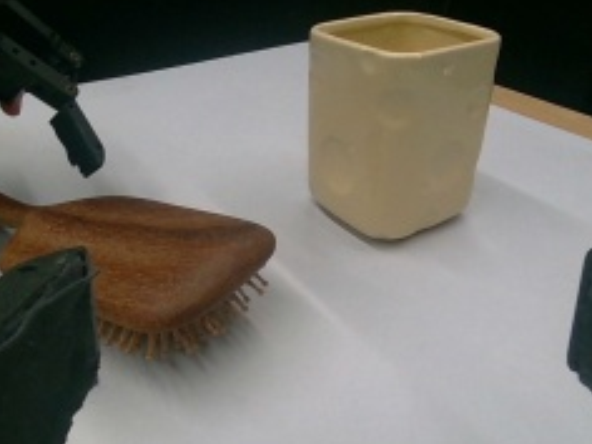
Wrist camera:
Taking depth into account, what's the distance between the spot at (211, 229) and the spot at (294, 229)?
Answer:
I'd say 9.9 cm.
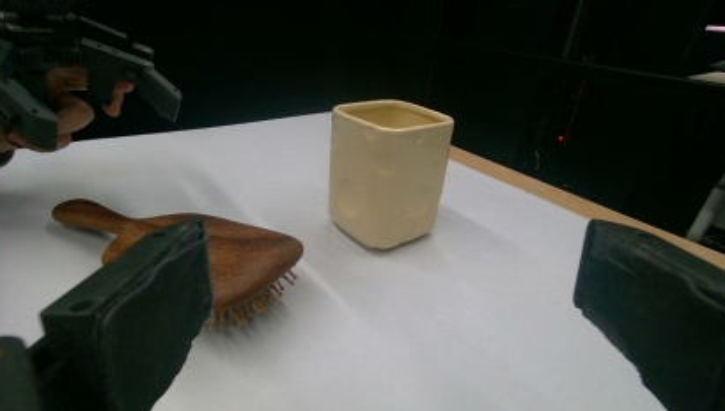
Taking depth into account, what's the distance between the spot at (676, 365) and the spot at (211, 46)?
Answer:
I'd say 106.0 cm.
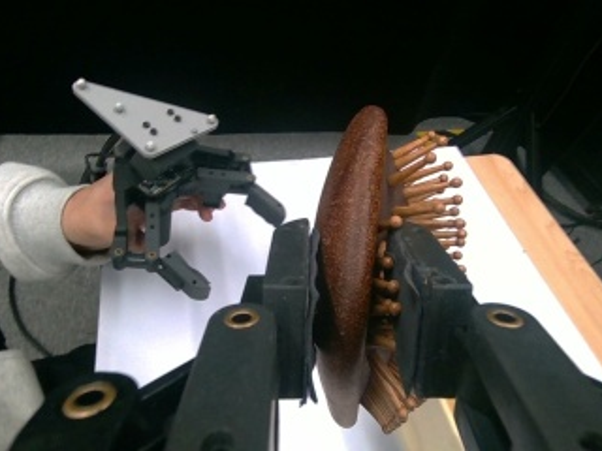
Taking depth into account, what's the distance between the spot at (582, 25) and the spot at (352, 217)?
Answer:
I'd say 142.3 cm.
